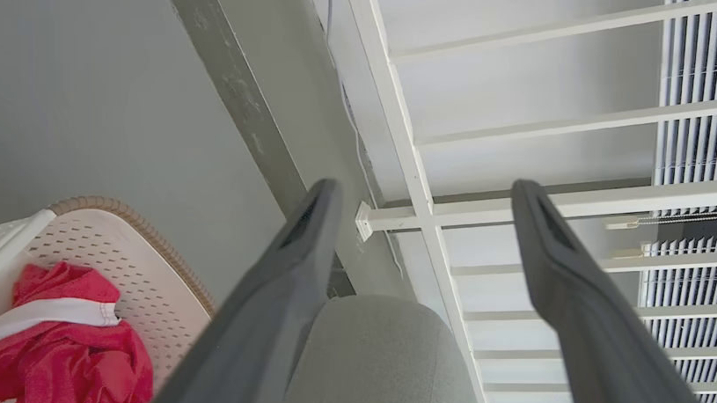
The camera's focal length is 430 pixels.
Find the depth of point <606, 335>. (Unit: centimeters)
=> Roughly 6.0 cm
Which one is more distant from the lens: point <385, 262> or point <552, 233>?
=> Point <385, 262>
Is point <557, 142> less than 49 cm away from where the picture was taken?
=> No
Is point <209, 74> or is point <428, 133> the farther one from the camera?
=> Point <428, 133>
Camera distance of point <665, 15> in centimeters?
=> Roughly 56.8 cm
